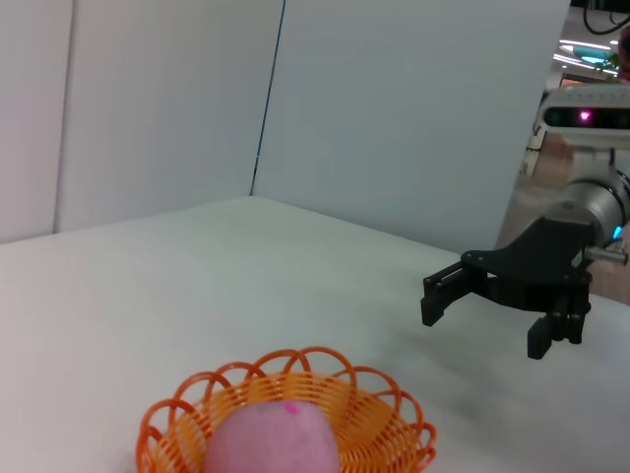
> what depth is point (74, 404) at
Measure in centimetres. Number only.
33.8
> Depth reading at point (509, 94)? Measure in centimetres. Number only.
76.8
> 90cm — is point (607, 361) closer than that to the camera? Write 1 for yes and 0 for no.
1
